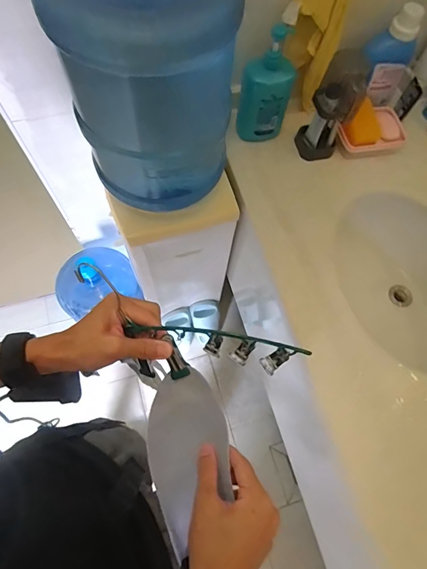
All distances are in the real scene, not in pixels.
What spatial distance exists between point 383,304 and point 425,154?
38.6cm

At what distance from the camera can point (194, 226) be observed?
0.79 meters

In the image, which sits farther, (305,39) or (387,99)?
(387,99)

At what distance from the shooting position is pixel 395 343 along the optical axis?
1009 millimetres

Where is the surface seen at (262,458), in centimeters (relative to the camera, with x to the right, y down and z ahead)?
(18.4, 64.9, 133.1)

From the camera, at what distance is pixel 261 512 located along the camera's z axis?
321 millimetres

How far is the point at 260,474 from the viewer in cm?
132.3

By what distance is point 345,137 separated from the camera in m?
0.77

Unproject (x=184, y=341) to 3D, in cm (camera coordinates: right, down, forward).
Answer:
(-11.2, 22.1, 138.8)

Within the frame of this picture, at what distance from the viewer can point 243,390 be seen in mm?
1390

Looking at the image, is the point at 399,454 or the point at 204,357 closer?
the point at 399,454

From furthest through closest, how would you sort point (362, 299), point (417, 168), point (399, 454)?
point (399, 454) > point (362, 299) > point (417, 168)

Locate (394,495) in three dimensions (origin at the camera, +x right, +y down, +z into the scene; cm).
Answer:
(57.5, 67.2, 113.9)

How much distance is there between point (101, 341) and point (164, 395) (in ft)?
0.33

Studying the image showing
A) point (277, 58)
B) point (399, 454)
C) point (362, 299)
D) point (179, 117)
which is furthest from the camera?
point (399, 454)

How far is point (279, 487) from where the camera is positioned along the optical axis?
1.28m

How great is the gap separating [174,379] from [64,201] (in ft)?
2.80

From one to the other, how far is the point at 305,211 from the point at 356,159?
162 mm

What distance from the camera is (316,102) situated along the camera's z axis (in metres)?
0.74

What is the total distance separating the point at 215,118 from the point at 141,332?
1.320 ft

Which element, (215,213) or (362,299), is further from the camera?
(362,299)

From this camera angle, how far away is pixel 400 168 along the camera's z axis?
2.739ft

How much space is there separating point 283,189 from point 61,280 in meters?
0.77
